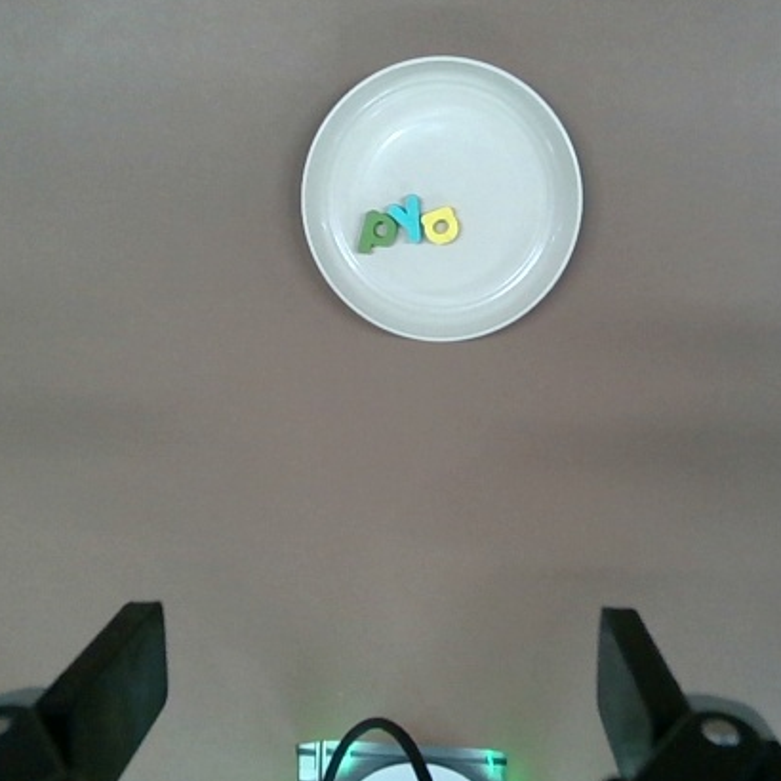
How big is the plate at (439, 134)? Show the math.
Actual span: about 19.7 cm
Opposite edges: (441, 58), (441, 340)
Span in pixels = 340 - 58 = 282 px
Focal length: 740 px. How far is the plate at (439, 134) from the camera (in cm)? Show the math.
Distance from the camera = focal length * actual span / span in pixels = 740 * 19.7 / 282 = 51.7 cm
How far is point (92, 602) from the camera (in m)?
0.646
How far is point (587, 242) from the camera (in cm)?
55.0
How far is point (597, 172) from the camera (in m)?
0.535
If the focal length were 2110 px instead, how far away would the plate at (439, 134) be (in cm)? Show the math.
Distance from the camera = focal length * actual span / span in pixels = 2110 * 19.7 / 282 = 147.4 cm
